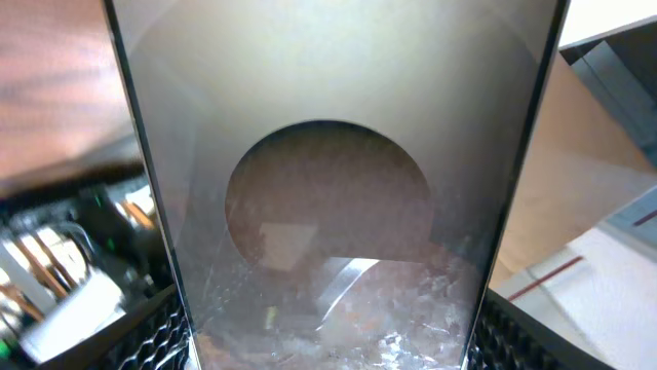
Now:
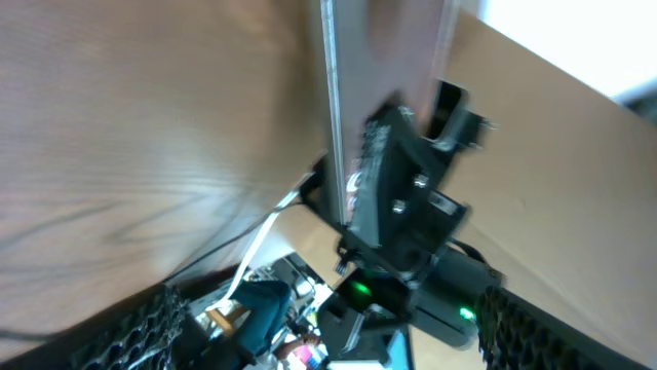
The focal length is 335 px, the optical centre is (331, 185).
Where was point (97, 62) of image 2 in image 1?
out of view
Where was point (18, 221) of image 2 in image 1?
out of view
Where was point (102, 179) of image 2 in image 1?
out of view
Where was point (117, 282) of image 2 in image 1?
[13, 150]
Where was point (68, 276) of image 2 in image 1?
out of view
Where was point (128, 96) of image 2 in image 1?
out of view
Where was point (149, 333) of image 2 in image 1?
on the gripper
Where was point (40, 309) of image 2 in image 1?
out of view
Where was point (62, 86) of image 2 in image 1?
out of view
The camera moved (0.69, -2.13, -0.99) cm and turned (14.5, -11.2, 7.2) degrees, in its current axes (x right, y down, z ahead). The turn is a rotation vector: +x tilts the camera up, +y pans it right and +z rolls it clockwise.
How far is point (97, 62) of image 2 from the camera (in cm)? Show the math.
Match in image 1: out of view, so can't triangulate
Depth by eye ~ 19.1 cm
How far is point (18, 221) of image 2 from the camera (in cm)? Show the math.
Match in image 1: out of view, so can't triangulate
Depth by eye ~ 22.4 cm
